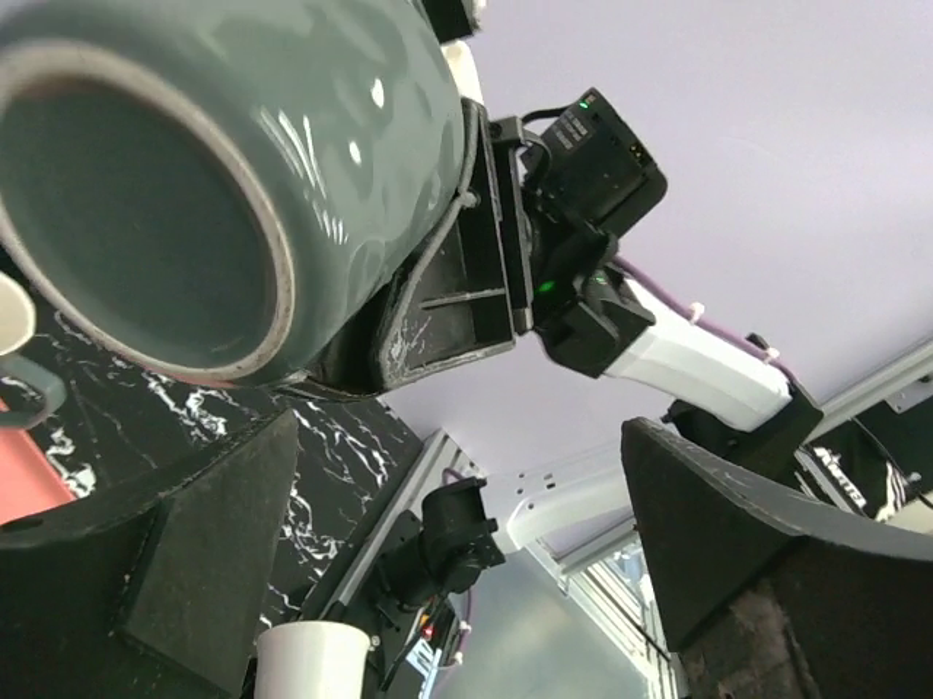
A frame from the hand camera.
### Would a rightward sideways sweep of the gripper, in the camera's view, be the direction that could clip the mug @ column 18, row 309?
no

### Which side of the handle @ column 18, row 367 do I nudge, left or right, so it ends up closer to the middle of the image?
left

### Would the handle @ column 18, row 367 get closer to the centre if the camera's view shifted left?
yes

